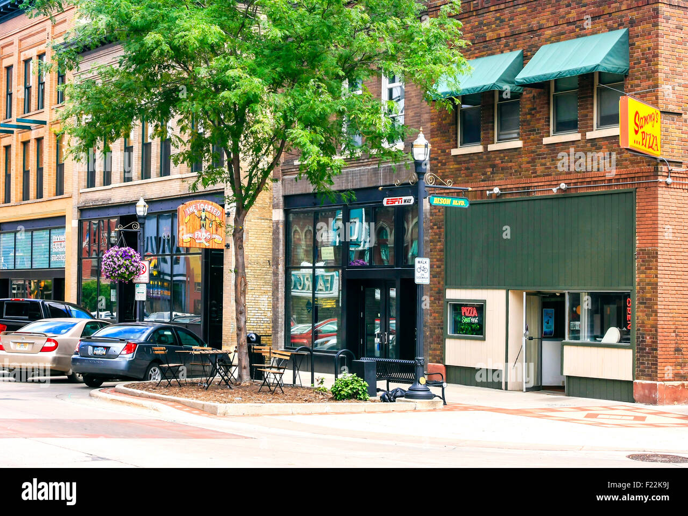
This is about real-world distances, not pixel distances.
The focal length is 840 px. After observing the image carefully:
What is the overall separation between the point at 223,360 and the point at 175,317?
1096cm

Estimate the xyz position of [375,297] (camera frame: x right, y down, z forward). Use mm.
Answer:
(864, 1061, 22780)

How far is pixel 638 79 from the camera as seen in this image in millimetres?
17147

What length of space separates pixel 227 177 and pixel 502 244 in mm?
6554

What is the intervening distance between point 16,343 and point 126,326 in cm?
284

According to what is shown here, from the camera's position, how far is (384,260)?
22139 millimetres

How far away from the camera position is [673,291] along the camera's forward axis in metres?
16.8

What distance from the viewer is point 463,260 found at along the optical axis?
2035 centimetres

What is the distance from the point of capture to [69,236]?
114ft

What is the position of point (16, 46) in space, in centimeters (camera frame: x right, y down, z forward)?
(-1504, -972, 3865)

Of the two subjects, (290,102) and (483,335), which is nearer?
(290,102)

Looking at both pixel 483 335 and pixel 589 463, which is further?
pixel 483 335

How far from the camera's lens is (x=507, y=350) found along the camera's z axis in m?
19.4

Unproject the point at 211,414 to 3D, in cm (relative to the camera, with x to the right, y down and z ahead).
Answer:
(-226, 266, 1432)

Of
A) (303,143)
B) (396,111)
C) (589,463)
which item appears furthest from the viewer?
(396,111)

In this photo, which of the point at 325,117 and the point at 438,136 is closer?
the point at 325,117

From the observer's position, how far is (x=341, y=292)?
76.0 ft

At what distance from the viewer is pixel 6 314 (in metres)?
23.7

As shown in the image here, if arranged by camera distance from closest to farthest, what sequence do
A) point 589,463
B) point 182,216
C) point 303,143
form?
1. point 589,463
2. point 303,143
3. point 182,216

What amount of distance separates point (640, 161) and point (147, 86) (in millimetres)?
10094

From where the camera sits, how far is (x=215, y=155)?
18411 mm

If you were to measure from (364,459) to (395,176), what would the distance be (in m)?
12.5

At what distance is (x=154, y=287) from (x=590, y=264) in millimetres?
17182
